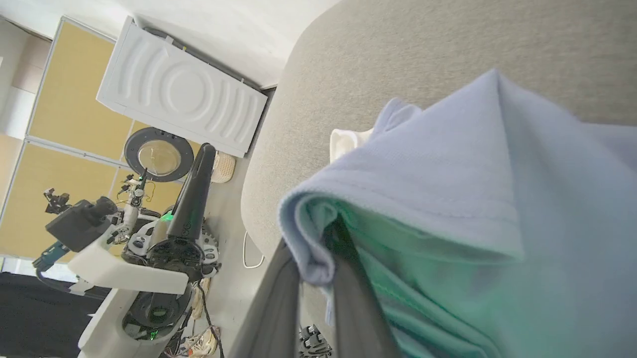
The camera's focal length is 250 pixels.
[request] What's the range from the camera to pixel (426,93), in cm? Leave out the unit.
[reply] 20.6
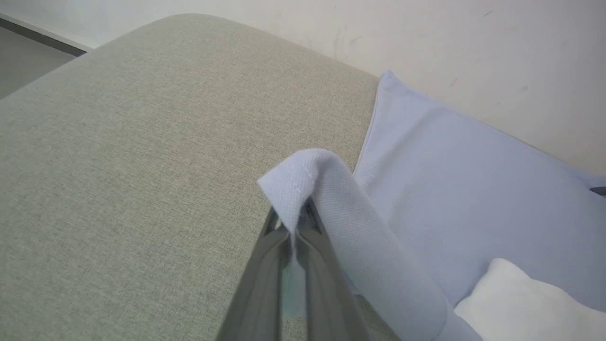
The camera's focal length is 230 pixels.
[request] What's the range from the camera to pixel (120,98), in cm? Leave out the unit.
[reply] 23.8
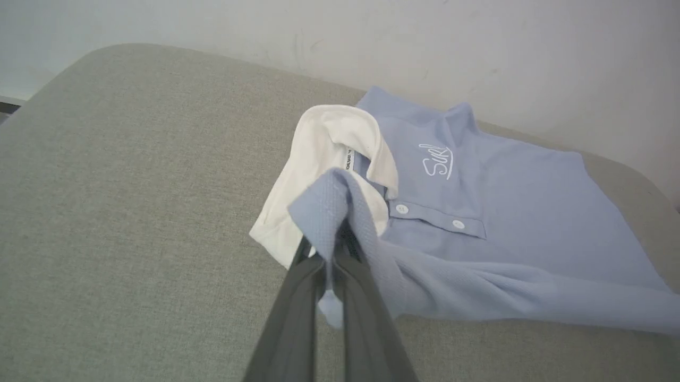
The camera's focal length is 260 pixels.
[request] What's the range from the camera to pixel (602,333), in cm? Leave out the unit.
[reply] 25.6
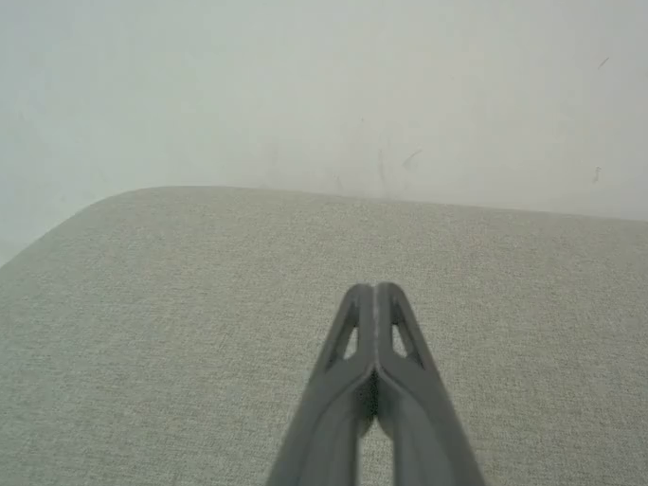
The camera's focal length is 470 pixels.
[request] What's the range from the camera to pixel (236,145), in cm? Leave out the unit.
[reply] 65.2
